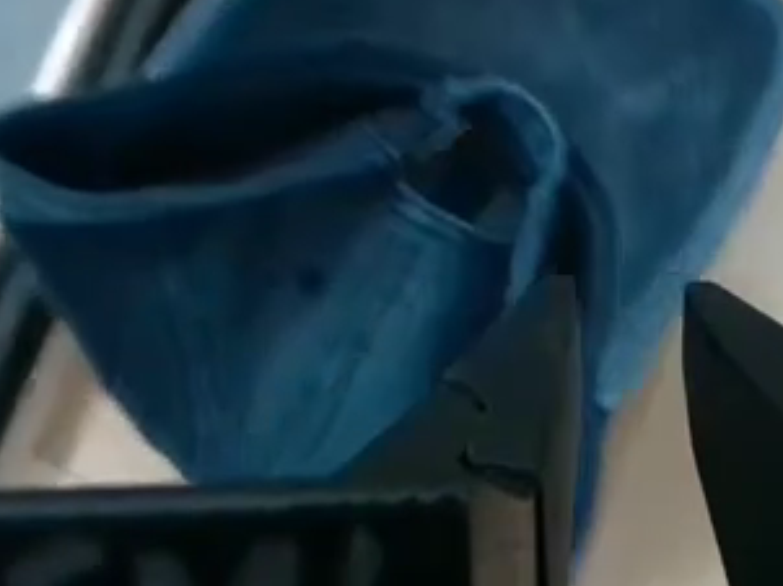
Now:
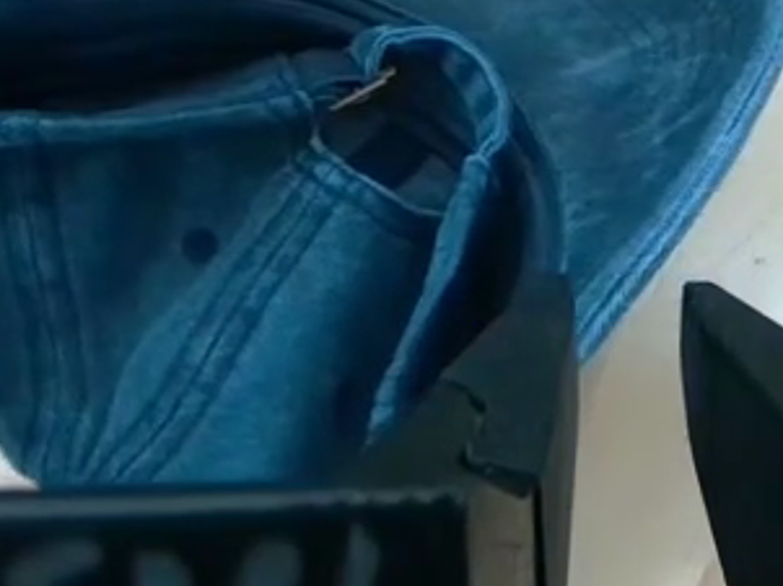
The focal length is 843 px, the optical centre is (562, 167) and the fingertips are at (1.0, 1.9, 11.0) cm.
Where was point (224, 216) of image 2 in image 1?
[332, 256]
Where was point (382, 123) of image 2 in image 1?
[457, 165]
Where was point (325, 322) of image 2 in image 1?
[425, 339]
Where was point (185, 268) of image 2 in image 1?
[303, 302]
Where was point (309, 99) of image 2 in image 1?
[397, 152]
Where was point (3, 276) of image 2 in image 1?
[156, 318]
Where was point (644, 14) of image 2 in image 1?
[675, 52]
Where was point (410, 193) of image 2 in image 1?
[487, 225]
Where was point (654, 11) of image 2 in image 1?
[684, 49]
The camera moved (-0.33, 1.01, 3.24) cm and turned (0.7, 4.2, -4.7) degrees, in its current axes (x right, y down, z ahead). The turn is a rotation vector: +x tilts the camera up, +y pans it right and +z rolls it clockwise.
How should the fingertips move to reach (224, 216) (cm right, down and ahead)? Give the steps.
Match in image 1: (332, 256)
Lens distortion: small
Without the rotation = (332, 256) rotated by (-0.7, -4.2, 4.7) degrees = (257, 246)
Disparity in x = 257 - 224 = 33 px
Pixels from centre = 257 - 562 = -305 px
Depth = (focal length * move right - pixels from centre * move ahead) / disparity = (843 * (-0.33) - (-305) * 3.24) / 33 = (-278.19 - (-988.2)) / 33 = 710.01 / 33 = 21.5 cm
Right of the camera = (x - centre x) * depth / focal length = (224 - 562) * 21.5 / 843 = -8.6 cm
Down from the camera = (y - centre y) * depth / focal length = (216 - 167) * 21.5 / 843 = 1.2 cm
Offset = (right, down, depth) - fingertips = (-8.6, 1.2, 21.5) - (1.0, 1.9, 11.0) = (-9.6, -0.7, 10.5) cm
Would closing now pinch that exact spot? no
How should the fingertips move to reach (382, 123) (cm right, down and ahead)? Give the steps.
Match in image 1: (457, 165)
Lens distortion: small
Without the rotation = (457, 165) rotated by (-0.7, -4.2, 4.7) degrees = (394, 164)
Disparity in y = 164 - 123 = 41 px
Pixels from centre = 164 - 167 = -3 px
Depth = (focal length * move down - pixels from centre * move ahead) / disparity = (843 * 1.01 - (-3) * 3.24) / 41 = (851.43 - (-9.72)) / 41 = 861.15 / 41 = 21.0 cm
Right of the camera = (x - centre x) * depth / focal length = (382 - 562) * 21.0 / 843 = -4.5 cm
Down from the camera = (y - centre y) * depth / focal length = (123 - 167) * 21.0 / 843 = -1.1 cm
Offset = (right, down, depth) - fingertips = (-4.5, -1.1, 21.0) - (1.0, 1.9, 11.0) = (-5.5, -3.0, 10.0) cm
Would closing now pinch that exact spot? no
